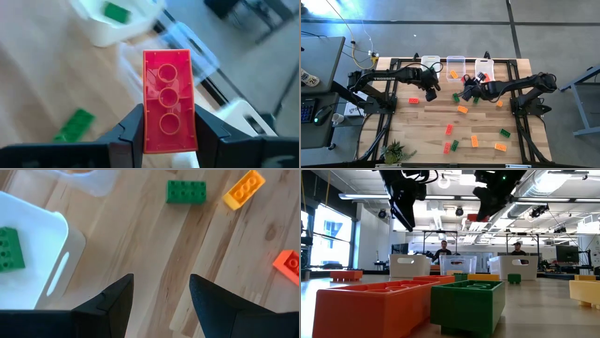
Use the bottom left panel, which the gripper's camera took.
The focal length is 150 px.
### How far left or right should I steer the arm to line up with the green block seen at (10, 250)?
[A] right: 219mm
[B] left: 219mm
B

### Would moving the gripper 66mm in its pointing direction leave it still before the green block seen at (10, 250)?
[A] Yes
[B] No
A

